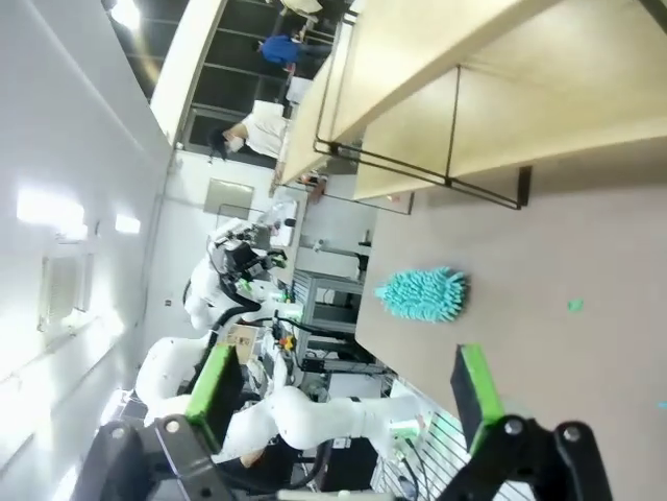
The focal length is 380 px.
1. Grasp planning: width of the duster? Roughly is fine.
0.11 m
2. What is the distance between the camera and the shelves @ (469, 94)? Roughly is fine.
0.49 m
